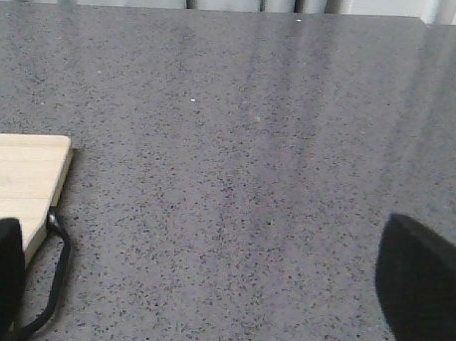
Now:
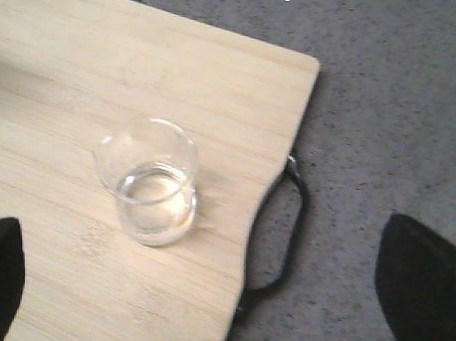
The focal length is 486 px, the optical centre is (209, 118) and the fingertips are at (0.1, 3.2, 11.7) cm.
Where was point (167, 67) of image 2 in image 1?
out of view
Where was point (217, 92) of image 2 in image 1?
out of view
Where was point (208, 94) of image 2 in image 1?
out of view
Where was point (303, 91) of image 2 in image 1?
[57, 161]
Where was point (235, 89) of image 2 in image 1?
out of view
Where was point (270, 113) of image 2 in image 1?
[27, 185]
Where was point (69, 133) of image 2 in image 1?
out of view
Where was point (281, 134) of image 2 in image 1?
[39, 198]
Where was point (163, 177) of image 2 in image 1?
out of view
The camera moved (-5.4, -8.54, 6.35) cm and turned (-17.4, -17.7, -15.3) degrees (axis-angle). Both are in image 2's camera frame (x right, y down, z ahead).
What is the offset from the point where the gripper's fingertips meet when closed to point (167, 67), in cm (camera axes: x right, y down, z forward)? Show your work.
In image 1: out of view, so can't triangulate
Estimated depth ≈ 35.1 cm
Right of the camera = (x − centre x) × depth / focal length = (167 − 209) × 35.1 / 486 = -3.0 cm
Down from the camera = (y − centre y) × depth / focal length = (67 − 118) × 35.1 / 486 = -3.7 cm
Offset = (right, down, depth) − fingertips = (-3.0, -3.7, 35.1) − (0.1, 3.2, 11.7) = (-3.1, -6.9, 23.4) cm
Between the fingers? no
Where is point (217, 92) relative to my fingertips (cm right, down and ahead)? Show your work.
In image 1: out of view, so can't triangulate
Estimated depth ≈ 33.7 cm
Right of the camera = (x − centre x) × depth / focal length = (217 − 209) × 33.7 / 486 = 0.6 cm
Down from the camera = (y − centre y) × depth / focal length = (92 − 118) × 33.7 / 486 = -1.8 cm
Offset = (right, down, depth) − fingertips = (0.6, -1.8, 33.7) − (0.1, 3.2, 11.7) = (0.5, -5.0, 22.0) cm
Between the fingers? no
